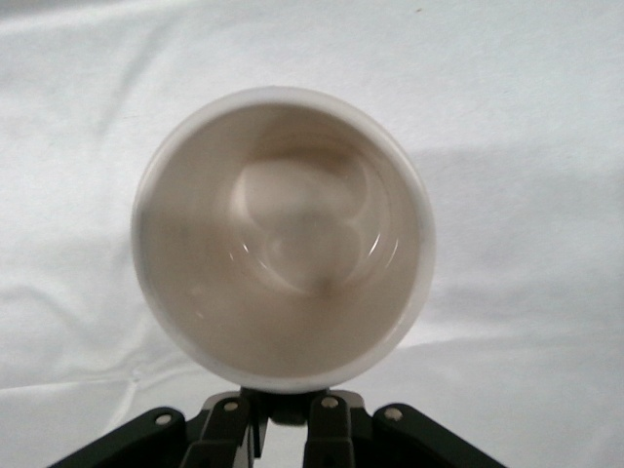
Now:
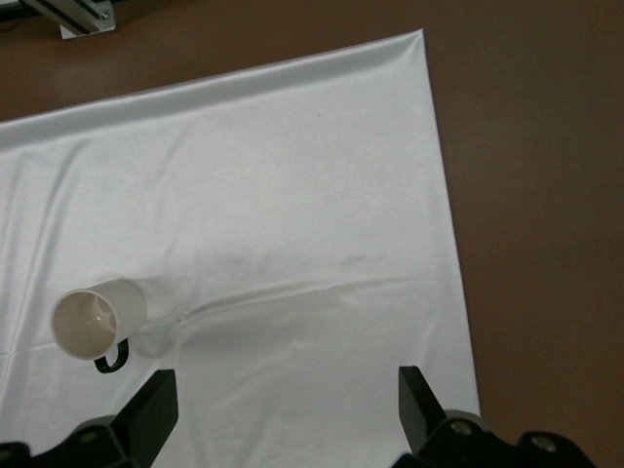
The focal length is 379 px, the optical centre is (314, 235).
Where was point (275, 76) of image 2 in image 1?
out of view
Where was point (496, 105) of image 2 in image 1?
out of view
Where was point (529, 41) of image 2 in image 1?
out of view
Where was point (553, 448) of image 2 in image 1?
on the gripper
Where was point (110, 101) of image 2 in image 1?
out of view
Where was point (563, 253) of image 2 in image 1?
out of view
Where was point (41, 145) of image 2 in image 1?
out of view
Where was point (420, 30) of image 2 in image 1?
out of view
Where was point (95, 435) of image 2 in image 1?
on the gripper
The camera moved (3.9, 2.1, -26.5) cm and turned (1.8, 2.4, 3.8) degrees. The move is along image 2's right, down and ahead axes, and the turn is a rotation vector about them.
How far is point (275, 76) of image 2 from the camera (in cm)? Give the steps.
In image 1: out of view, so can't triangulate
Depth by eye ~ 53.4 cm
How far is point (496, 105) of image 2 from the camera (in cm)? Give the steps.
In image 1: out of view, so can't triangulate
Depth by eye ~ 52.4 cm
